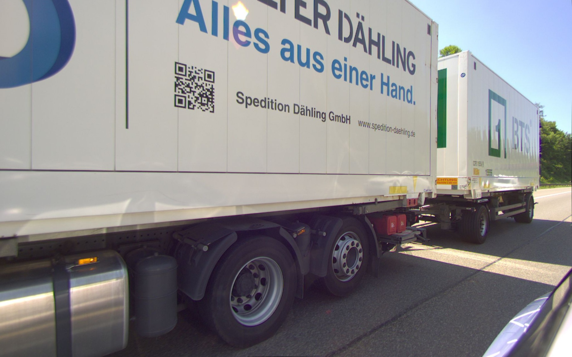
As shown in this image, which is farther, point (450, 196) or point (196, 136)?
point (450, 196)

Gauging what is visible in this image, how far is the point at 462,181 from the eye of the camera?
20.2ft

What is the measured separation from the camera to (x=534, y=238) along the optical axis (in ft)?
23.8

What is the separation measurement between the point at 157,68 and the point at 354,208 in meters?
3.14

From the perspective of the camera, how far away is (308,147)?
118 inches

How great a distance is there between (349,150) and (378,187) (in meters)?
0.75

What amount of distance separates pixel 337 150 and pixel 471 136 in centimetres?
439

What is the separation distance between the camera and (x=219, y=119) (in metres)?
2.38

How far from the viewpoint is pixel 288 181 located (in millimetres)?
2850

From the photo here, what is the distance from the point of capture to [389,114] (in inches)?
158

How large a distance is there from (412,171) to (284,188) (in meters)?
2.52

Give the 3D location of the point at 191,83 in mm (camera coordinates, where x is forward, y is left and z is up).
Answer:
(2210, 678, 660)

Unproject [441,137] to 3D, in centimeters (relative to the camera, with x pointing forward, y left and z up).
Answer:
(510, -275, 62)

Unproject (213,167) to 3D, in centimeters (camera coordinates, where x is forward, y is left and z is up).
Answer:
(232, 54, 5)

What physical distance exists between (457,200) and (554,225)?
4816 mm

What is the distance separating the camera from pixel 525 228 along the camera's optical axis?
854 cm

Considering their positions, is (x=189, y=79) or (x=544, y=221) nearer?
(x=189, y=79)

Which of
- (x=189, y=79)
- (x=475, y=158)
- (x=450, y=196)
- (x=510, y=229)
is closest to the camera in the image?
(x=189, y=79)

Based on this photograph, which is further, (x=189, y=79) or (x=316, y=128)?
(x=316, y=128)

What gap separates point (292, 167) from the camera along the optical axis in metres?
2.87

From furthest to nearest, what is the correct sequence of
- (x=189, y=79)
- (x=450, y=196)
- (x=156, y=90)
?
(x=450, y=196), (x=189, y=79), (x=156, y=90)

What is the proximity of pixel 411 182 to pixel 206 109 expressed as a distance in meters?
3.31

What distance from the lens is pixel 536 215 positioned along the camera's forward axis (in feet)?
37.7
